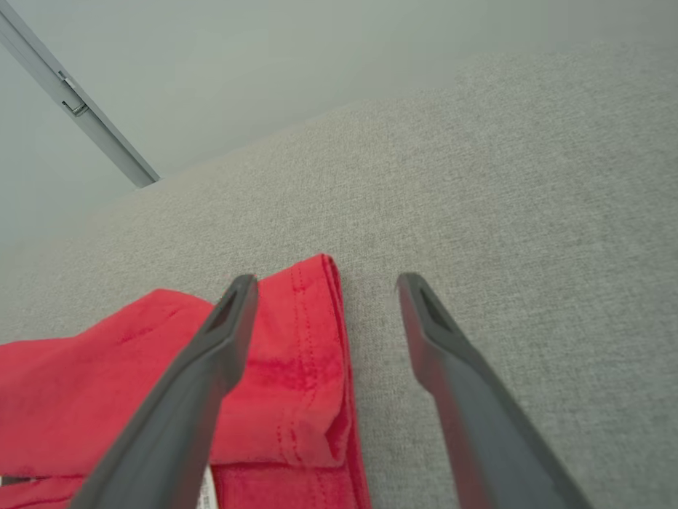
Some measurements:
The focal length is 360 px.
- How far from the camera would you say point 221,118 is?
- about 63.5cm
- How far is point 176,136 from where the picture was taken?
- about 67.0cm
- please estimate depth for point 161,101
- about 61.7cm
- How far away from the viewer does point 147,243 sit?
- about 28.5cm
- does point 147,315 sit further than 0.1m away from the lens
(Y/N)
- Y
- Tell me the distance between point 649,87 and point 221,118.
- about 60.0cm
